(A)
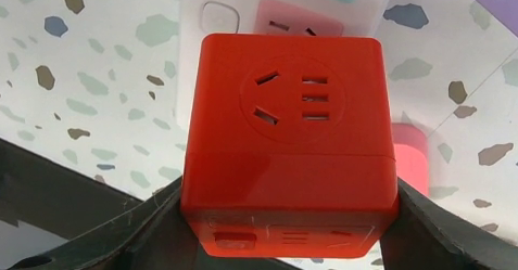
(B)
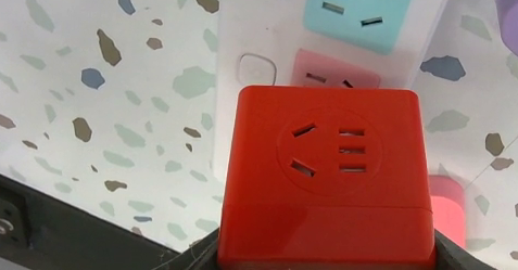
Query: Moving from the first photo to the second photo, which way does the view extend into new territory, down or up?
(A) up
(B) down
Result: A
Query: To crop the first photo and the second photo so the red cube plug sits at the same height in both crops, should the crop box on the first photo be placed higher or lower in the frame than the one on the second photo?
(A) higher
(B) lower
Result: A
